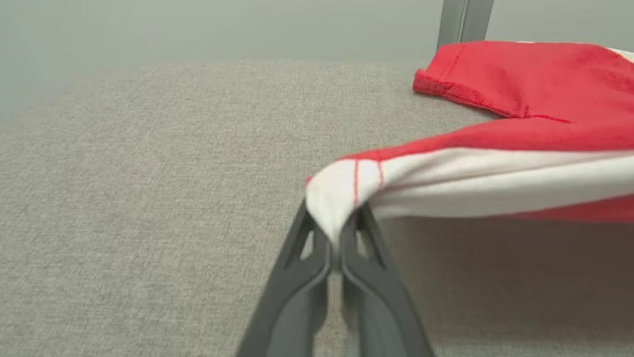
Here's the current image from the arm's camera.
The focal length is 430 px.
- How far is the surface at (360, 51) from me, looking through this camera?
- Roughly 27.1 inches.
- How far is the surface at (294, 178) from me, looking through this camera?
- Roughly 9.5 inches.
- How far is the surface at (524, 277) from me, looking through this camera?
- Roughly 7.2 inches.
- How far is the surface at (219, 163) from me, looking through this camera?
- Roughly 10.1 inches.
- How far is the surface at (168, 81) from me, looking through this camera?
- Roughly 14.2 inches.
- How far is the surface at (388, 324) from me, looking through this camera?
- Roughly 2.6 inches.
